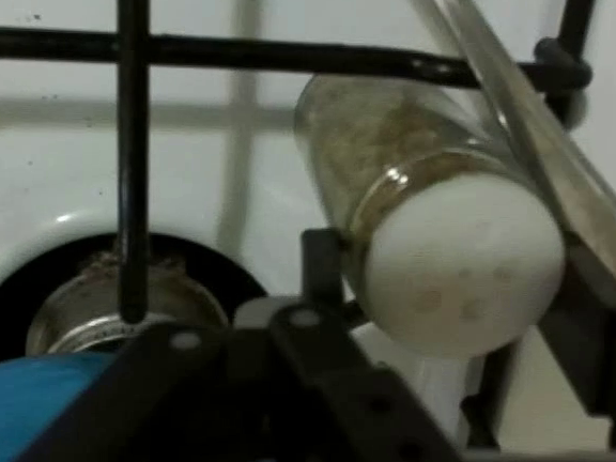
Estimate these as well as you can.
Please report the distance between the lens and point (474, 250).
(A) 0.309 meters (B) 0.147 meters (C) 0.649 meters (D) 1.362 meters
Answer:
(B) 0.147 meters
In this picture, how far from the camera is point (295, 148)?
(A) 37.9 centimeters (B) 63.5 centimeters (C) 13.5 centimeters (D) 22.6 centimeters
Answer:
(D) 22.6 centimeters
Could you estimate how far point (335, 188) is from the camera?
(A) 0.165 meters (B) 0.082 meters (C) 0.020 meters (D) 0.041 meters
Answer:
(A) 0.165 meters
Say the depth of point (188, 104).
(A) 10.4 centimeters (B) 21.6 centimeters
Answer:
(B) 21.6 centimeters
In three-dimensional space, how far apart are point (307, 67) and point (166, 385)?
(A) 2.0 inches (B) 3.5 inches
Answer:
(B) 3.5 inches
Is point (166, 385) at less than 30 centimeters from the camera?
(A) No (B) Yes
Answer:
(B) Yes
